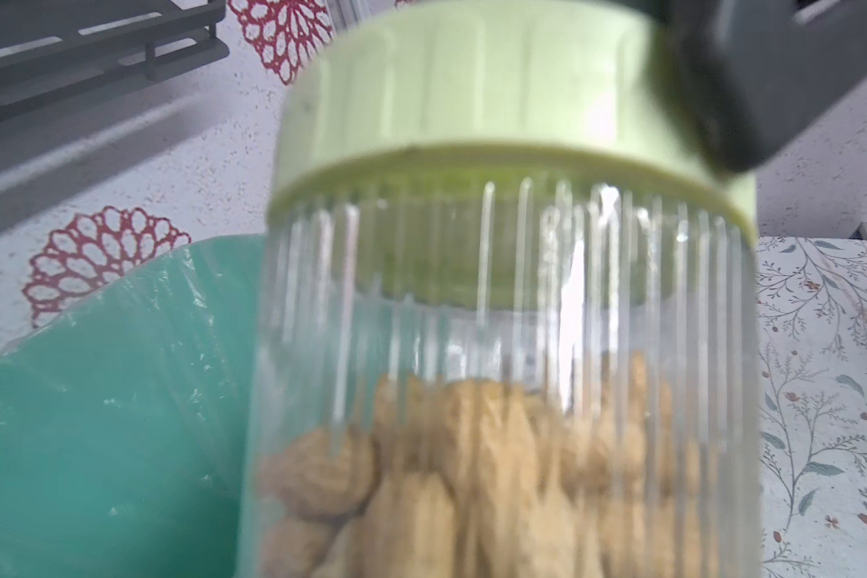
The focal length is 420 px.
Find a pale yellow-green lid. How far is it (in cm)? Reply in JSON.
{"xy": [513, 77], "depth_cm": 4.8}
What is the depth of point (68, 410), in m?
0.21
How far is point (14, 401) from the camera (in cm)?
19.4
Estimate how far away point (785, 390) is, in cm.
42.4
